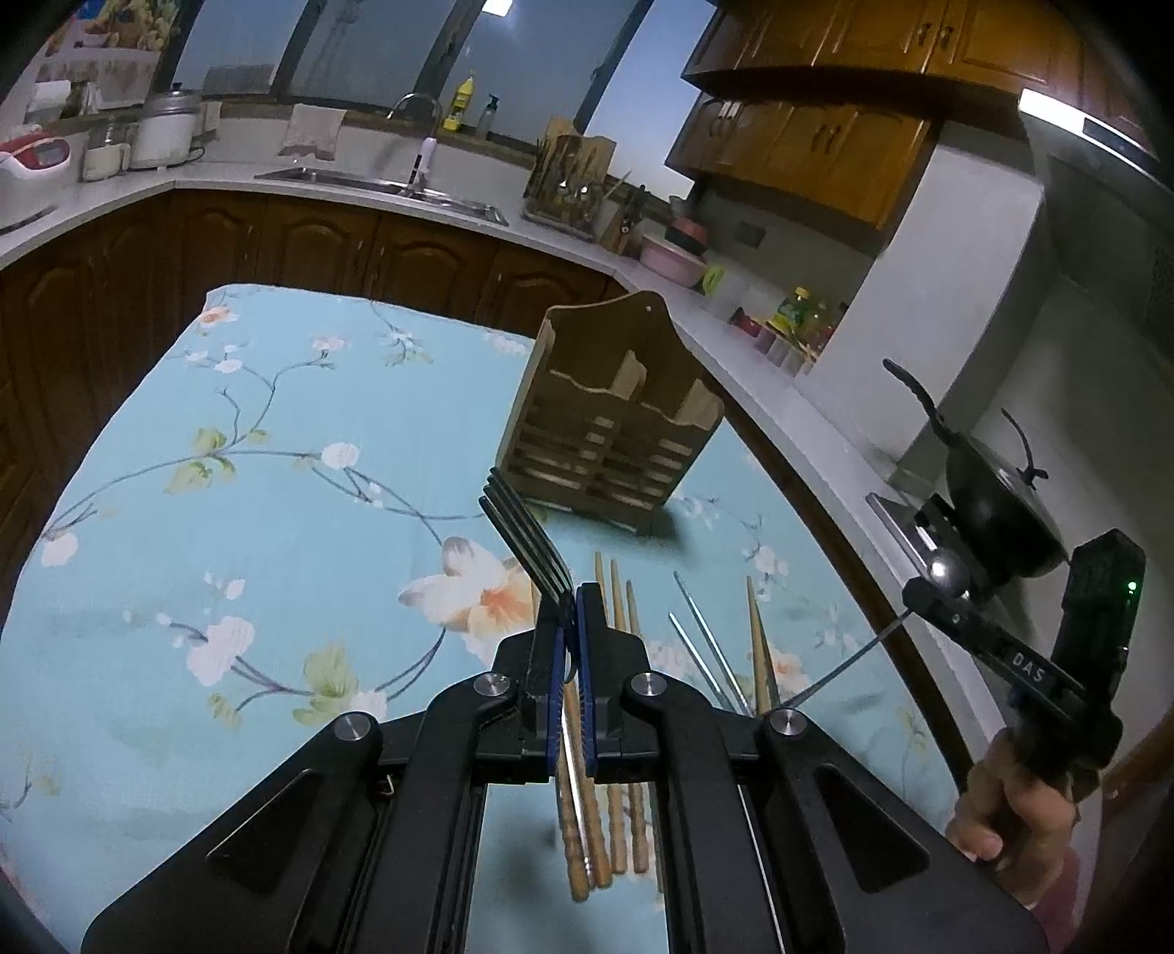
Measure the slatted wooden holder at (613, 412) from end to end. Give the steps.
Real size ~ 19.0 cm
Edge pixels: (583, 512), (656, 294)
Apparent size = sqrt((656 - 583)**2 + (512 - 294)**2) = 230 px
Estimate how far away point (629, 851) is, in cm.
18.2
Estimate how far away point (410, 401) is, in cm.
41.4
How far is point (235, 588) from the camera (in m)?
0.206
